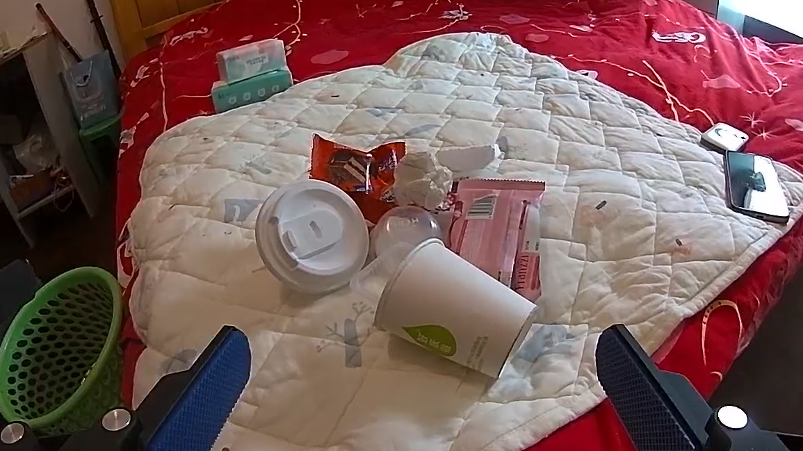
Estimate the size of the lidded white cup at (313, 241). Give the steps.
True span ≈ 8.8 cm
Opposite edges: (293, 184), (332, 291)
Apparent span = sqrt((332 - 293)^2 + (291 - 184)^2) = 114 px
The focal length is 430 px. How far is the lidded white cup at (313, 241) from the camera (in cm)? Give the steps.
Depth = focal length * true span / apparent span = 430 * 8.8 / 114 = 33.2 cm
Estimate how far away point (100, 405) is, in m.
0.354
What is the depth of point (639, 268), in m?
0.314
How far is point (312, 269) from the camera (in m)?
0.305
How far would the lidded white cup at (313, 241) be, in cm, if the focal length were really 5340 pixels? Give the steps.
Depth = focal length * true span / apparent span = 5340 * 8.8 / 114 = 412.2 cm
